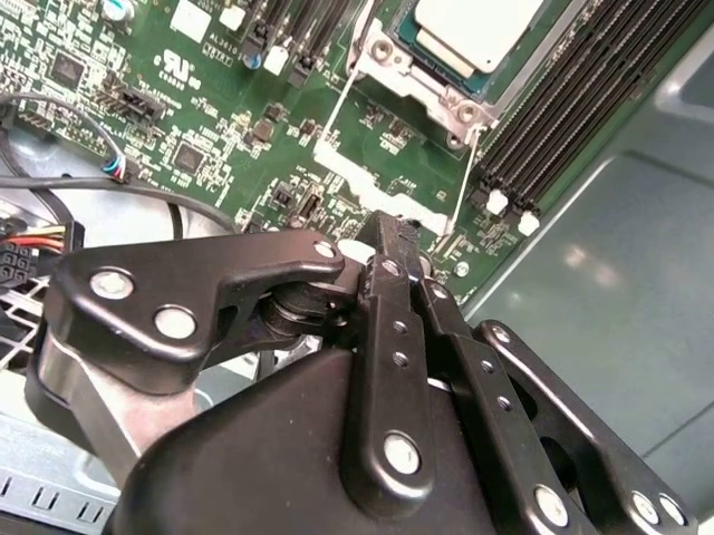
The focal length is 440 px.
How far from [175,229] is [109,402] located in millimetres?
170

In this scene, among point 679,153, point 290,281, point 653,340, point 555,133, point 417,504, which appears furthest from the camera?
point 555,133

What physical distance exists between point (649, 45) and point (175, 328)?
0.224 meters

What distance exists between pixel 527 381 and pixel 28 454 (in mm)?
189

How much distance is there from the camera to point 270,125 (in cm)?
19.7

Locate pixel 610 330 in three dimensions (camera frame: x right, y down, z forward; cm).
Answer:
(9.4, 2.4, 16.1)

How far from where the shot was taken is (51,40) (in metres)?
0.179

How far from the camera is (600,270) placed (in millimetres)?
179

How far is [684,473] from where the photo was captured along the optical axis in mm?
118

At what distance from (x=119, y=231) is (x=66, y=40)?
91 mm

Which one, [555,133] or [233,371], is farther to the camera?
[555,133]

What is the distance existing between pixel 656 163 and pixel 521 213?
5.6cm

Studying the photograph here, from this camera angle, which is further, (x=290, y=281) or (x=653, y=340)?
(x=653, y=340)

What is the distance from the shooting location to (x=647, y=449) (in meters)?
0.130

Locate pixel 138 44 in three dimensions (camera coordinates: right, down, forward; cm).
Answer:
(-9.0, -9.2, 18.1)

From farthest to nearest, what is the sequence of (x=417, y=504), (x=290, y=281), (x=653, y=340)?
1. (x=653, y=340)
2. (x=290, y=281)
3. (x=417, y=504)

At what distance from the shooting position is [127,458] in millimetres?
62

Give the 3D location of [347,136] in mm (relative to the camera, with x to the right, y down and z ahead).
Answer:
(-4, -59, 203)

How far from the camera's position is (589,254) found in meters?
0.189

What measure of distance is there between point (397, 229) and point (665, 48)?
15.0 cm

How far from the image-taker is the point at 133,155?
0.662ft

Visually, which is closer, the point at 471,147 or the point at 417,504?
the point at 417,504

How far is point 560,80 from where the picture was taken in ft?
0.636
